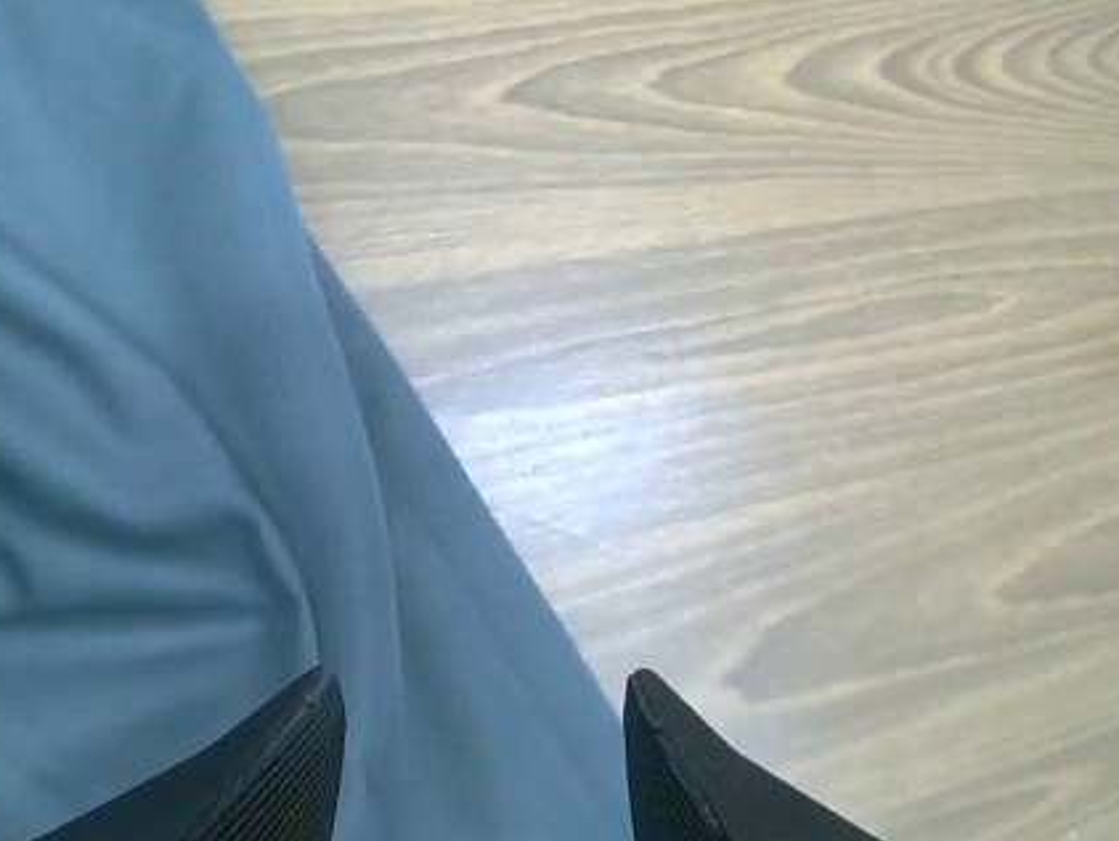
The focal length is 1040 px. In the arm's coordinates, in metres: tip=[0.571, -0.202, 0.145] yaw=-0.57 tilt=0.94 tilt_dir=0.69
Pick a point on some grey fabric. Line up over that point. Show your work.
Grey fabric: at (51, 454)
Where the gripper would land: (315, 635)
Error right in the image ≈ -0.059 m
Error up in the image ≈ 0.043 m
Image right, in the arm's axes = (cos(yaw), sin(yaw)) = (cos(-0.57), sin(-0.57)) = (0.842, -0.540)
Image up, in the arm's axes = (-sin(yaw), cos(yaw)) = (0.540, 0.842)
Move = error right * image right + error up * image up = -0.059 * (0.842, -0.540) + 0.043 * (0.540, 0.842) = (-0.026, 0.068) m
New position = tip + move = (0.571, -0.202) + (-0.026, 0.068) = (0.545, -0.134) m
Length of the move = sqrt((-0.026)^2 + 0.068^2) = 0.073 m
Lined up before the move (within 0.02 m)? 0.073 >= 0.02, so no
